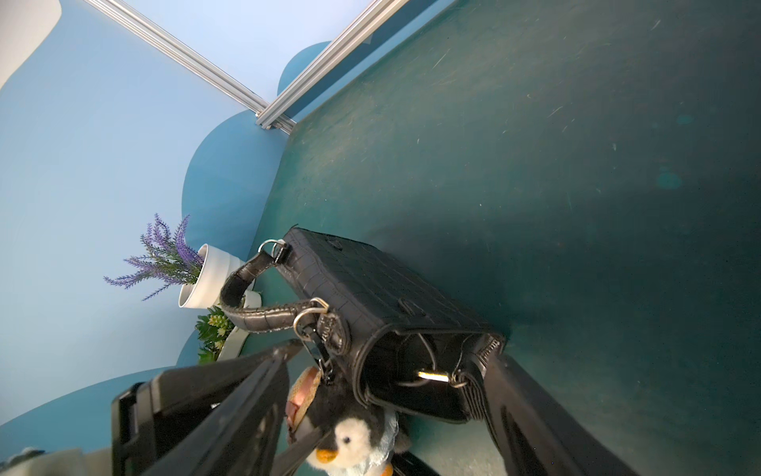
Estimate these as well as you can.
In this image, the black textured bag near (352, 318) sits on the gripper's left.
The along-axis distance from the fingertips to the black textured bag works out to 64 millimetres.
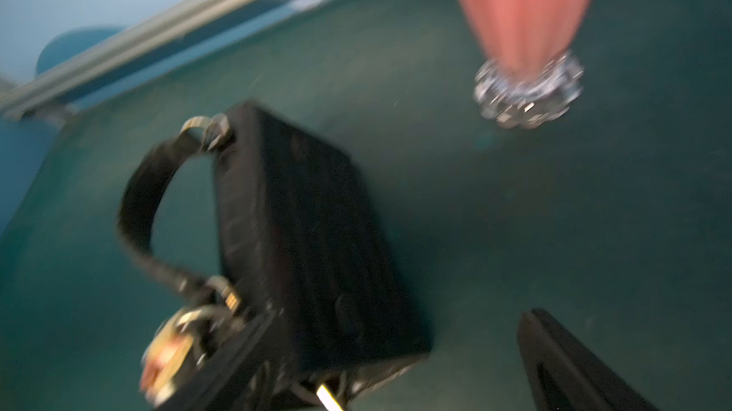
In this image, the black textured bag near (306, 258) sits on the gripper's left.
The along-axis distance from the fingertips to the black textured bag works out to 70 millimetres.
